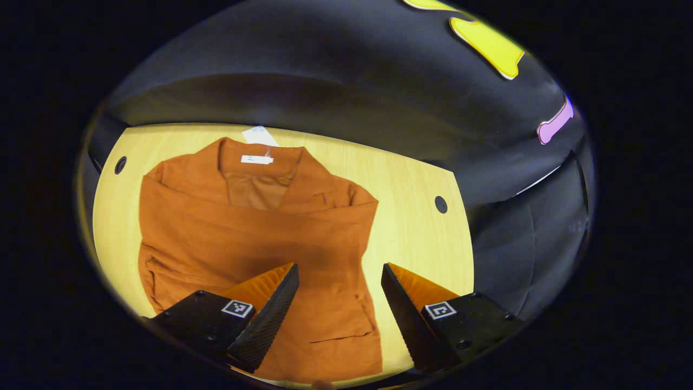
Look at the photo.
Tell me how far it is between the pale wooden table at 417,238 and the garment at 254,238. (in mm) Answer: Measured point to point, the pale wooden table at 417,238 and the garment at 254,238 are 280 mm apart.
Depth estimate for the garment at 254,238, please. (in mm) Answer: In this image, the depth of the garment at 254,238 is roughly 196 mm.
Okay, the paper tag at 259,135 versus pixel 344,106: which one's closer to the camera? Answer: Between pixel 344,106 and the paper tag at 259,135, the nearer to the camera turns out to be pixel 344,106.
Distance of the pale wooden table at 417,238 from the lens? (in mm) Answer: The depth at the pale wooden table at 417,238 is 305 mm.
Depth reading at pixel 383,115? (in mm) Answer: The camera sees pixel 383,115 at a depth of 237 mm.
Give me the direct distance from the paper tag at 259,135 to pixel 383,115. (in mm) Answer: The distance of the paper tag at 259,135 from pixel 383,115 is about 222 mm.
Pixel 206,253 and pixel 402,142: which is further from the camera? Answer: In terms of distance to the camera, between pixel 206,253 and pixel 402,142 the larger belongs to pixel 402,142.
